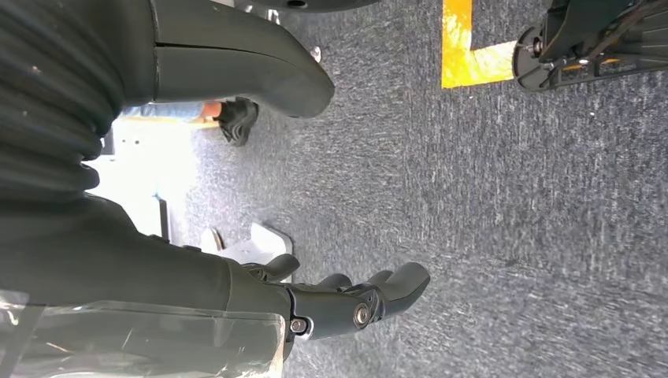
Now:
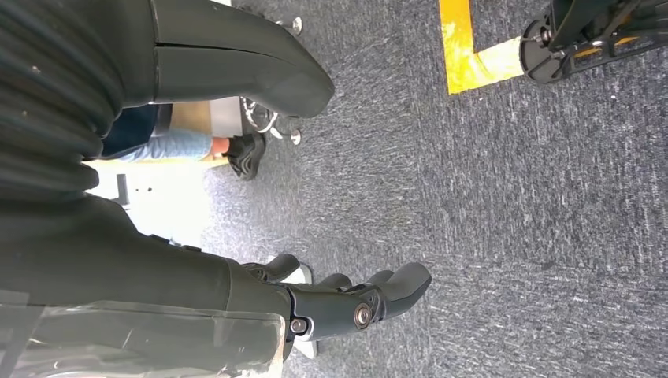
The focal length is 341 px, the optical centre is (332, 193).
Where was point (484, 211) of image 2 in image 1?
[460, 205]
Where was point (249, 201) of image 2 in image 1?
[237, 167]
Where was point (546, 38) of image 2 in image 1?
[537, 49]
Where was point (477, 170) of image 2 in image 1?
[459, 166]
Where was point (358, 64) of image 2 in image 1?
[356, 44]
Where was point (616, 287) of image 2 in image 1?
[567, 288]
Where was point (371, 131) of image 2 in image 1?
[363, 113]
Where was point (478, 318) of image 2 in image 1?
[443, 303]
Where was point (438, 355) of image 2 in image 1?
[403, 332]
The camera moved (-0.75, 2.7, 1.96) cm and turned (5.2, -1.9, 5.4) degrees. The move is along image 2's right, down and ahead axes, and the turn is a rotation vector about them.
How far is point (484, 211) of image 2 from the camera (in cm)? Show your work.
In image 1: (460, 205)
Lens distortion: small
With the camera's turn undone = (460, 205) rotated by (-5.2, 1.9, -5.4) degrees = (476, 224)
Shift in y = 224 - 211 = 13 px
Pixels from centre = 224 - 193 = 31 px
Depth = (focal length * move down - pixels from centre * move ahead) / shift = (341 * 2.7 - 31 * 1.96) / 13 = (920.7 - 60.76) / 13 = 859.94 / 13 = 66.1 cm
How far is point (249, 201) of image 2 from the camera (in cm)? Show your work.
In image 1: (237, 167)
Lens distortion: small
With the camera's turn undone = (237, 167) rotated by (-5.2, 1.9, -5.4) degrees = (249, 206)
Shift in y = 206 - 201 = 5 px, too small to triangulate
Depth by eye ≈ 160.6 cm
